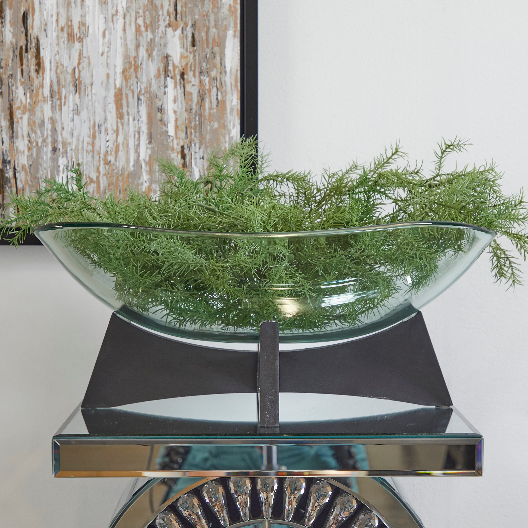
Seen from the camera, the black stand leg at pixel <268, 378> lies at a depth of 0.827 m.
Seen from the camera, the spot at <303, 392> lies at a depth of 0.919 m.
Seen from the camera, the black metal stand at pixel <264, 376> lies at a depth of 0.826 m.
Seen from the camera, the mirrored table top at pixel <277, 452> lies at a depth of 0.775 m.
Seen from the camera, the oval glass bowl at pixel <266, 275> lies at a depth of 0.786 m.
